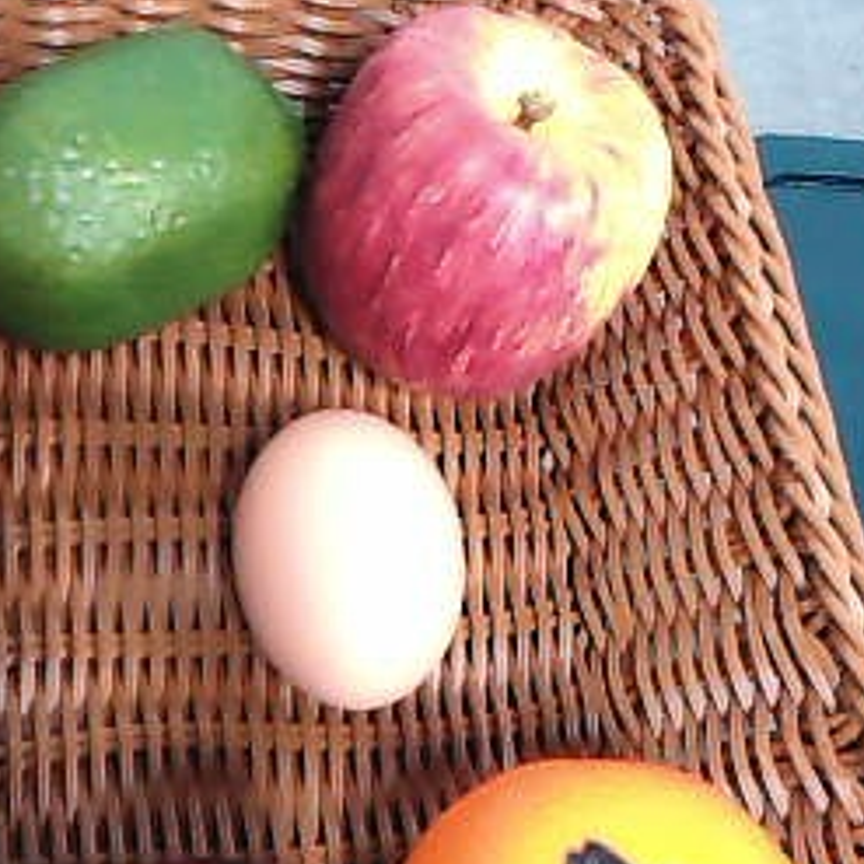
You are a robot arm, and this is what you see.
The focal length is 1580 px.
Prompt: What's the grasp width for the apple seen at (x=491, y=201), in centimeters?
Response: Just about 6.7 cm.

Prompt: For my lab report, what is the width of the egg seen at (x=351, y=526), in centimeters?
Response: Looks like 4.3 cm.

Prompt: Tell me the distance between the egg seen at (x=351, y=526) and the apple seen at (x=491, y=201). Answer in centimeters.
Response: Estimated: 6.6 cm.

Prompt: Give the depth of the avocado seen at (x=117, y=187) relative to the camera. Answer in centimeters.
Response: The depth is 29.0 cm.

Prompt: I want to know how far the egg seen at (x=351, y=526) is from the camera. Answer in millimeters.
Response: Approximately 292 mm.

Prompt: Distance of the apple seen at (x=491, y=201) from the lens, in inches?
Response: It's roughly 11.6 in from the lens.

